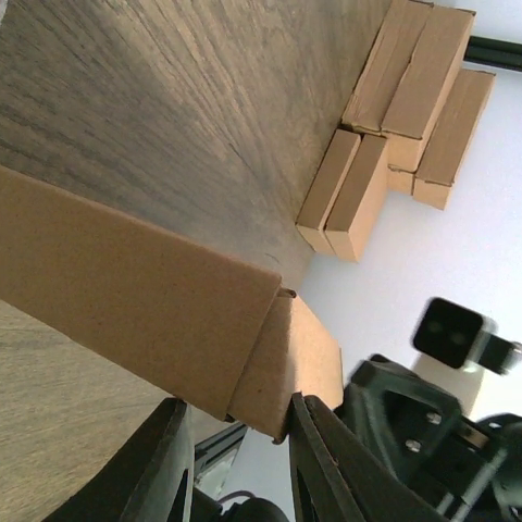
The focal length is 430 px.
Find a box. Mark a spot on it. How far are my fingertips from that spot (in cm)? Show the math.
Where the fingertips would meet: pixel (240, 420), depth ~ 9.5 cm
Box: pixel (457, 124), depth ~ 60.3 cm
Forward = object depth - fingertip depth = 60.3 - 9.5 = 50.8 cm
Right of the fingertips ~ 31.2 cm
Down from the fingertips ~ -23.5 cm
Straight-line distance = sqrt(forward**2 + right**2 + down**2) = sqrt(50.8**2 + 31.2**2 + (-23.5)**2) = 64.1 cm
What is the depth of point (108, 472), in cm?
6.2
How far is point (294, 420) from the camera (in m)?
0.084
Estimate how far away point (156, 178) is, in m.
0.254
